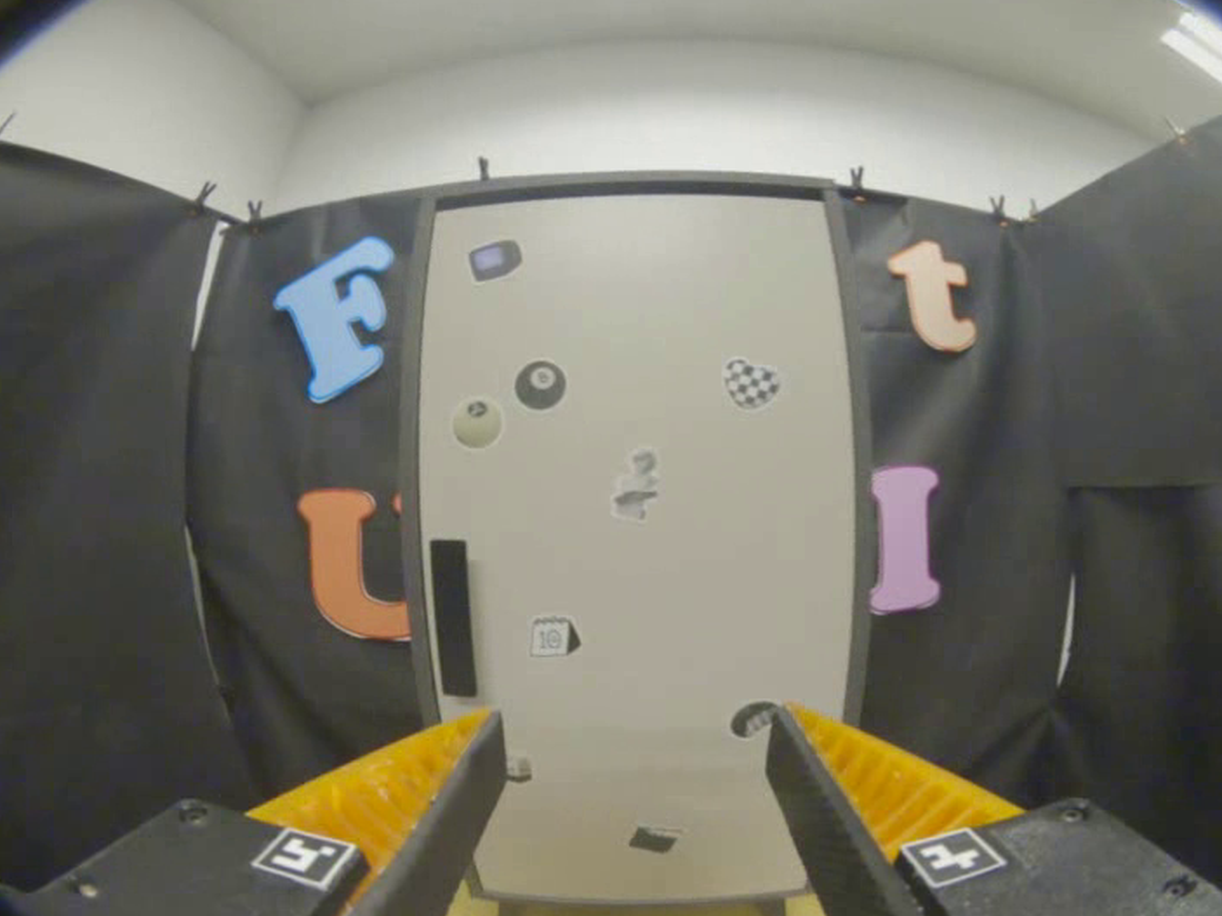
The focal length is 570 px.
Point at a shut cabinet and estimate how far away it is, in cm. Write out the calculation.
Position in the image: (637, 560)
Edge pixels: (420, 549), (865, 544)
Apparent span = sqrt((865 - 420)^2 + (549 - 544)^2) = 445 px
Real span ≈ 36.4 cm
Depth = focal length * real span / apparent span = 570 * 36.4 / 445 = 46.6 cm
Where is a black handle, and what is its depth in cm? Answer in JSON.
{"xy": [451, 617], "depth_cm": 44.2}
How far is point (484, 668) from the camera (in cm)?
46.0
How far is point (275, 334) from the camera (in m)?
0.970
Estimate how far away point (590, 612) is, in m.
0.455
